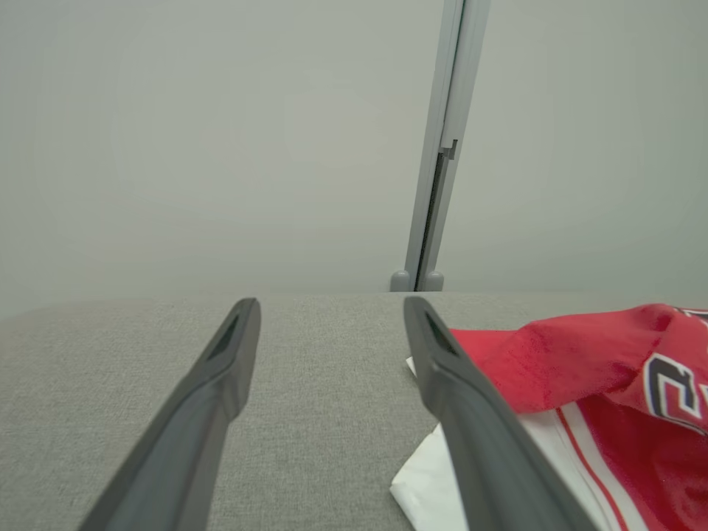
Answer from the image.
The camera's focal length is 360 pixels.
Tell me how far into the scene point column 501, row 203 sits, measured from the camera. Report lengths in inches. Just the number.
28.8
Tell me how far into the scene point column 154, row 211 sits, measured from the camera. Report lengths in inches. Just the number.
25.9
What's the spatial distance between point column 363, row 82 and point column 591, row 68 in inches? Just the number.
15.9
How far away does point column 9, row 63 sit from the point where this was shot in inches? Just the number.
20.8
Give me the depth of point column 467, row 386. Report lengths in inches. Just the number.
2.9
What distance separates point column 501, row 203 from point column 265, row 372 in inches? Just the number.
24.3
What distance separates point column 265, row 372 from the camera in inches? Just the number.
11.1
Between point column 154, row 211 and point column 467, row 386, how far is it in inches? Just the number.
28.2
